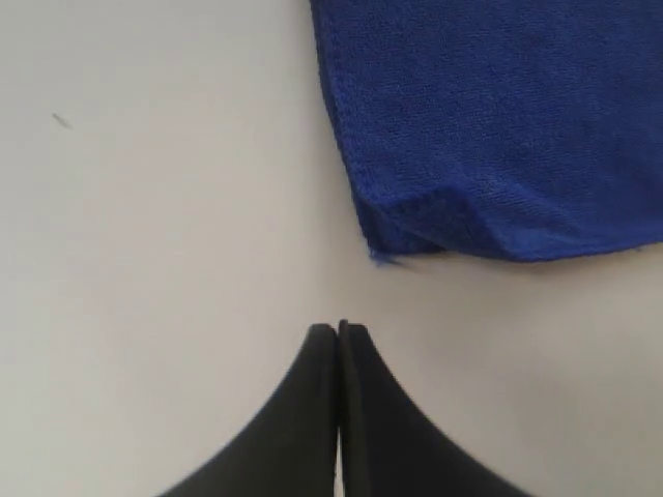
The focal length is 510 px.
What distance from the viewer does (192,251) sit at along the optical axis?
182 mm

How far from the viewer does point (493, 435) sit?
0.632 feet

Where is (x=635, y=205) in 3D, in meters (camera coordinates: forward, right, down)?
(0.206, 0.122, -0.008)

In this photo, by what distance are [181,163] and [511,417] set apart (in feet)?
0.510

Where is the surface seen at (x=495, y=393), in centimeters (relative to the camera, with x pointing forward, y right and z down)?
(19.5, 6.3, 6.4)

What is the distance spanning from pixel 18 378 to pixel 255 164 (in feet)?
0.344

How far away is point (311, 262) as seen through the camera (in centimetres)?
18.9

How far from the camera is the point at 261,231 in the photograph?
187 mm

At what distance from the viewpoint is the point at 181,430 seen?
17.4 cm

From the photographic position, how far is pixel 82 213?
0.580ft

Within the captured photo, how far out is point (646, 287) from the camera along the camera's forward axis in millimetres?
216

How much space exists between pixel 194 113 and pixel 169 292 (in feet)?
0.216

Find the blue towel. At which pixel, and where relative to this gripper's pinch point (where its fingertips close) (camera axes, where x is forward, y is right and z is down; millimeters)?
(497,124), offset (77, 63, -71)

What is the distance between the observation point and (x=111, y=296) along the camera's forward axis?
0.574ft

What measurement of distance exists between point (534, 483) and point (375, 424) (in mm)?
151
